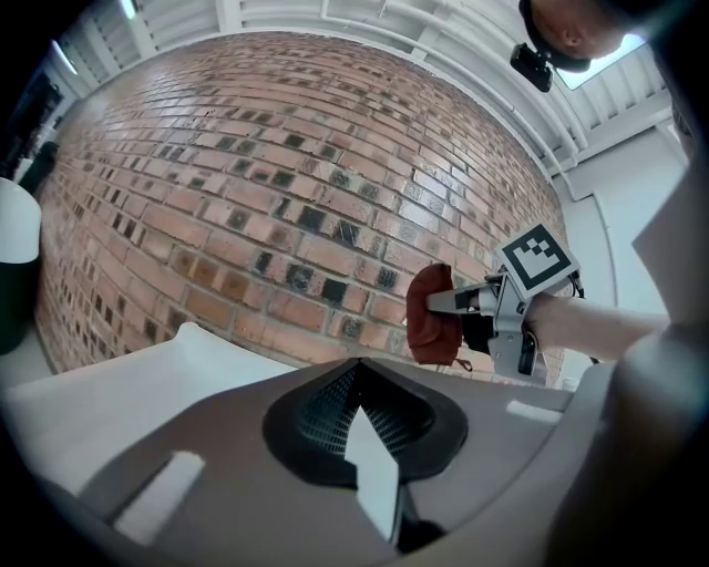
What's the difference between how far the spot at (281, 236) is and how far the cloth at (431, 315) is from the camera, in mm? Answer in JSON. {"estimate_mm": 86}
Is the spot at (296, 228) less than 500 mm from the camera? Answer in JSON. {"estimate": true}
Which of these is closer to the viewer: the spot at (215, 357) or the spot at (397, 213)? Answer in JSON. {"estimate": "spot at (215, 357)"}
